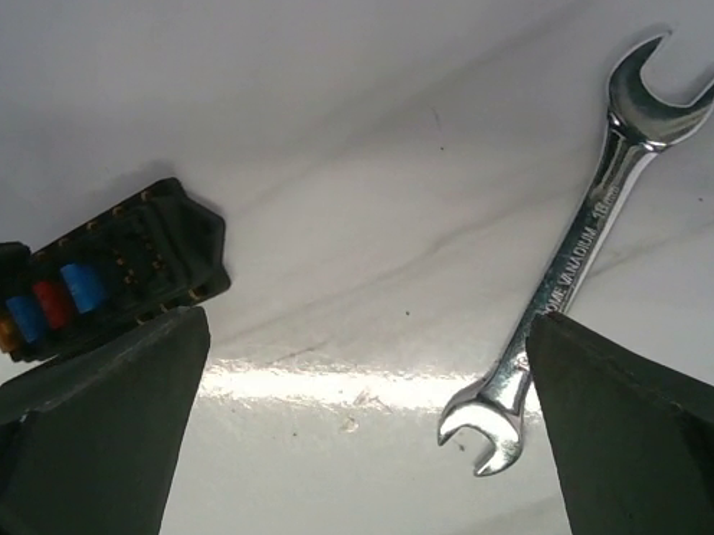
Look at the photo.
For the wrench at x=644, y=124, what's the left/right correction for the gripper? Something like 9.3 centimeters to the right.
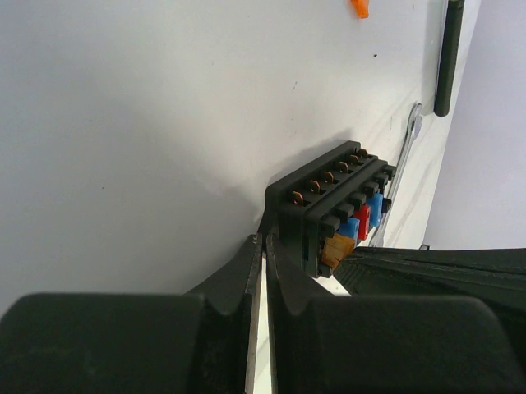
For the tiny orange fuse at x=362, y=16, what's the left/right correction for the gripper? Something like 6.2 centimeters to the right.
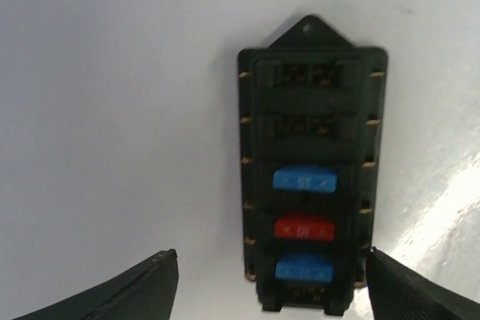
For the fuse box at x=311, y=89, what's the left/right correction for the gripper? Something like 2.0 centimeters to the right.
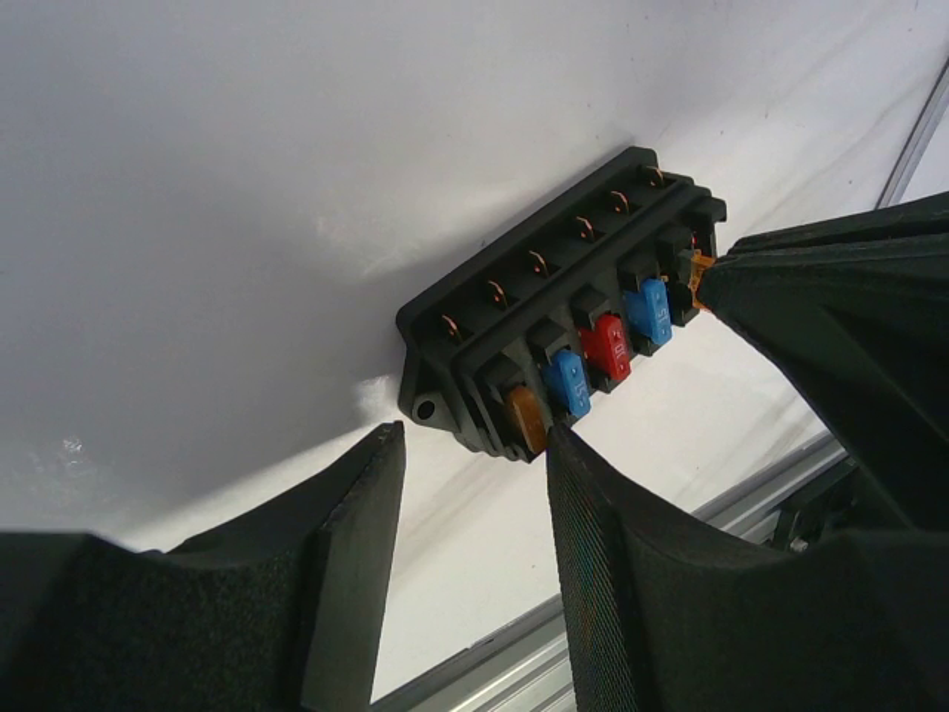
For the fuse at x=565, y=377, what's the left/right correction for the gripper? Something like 2.9 centimeters to the right.
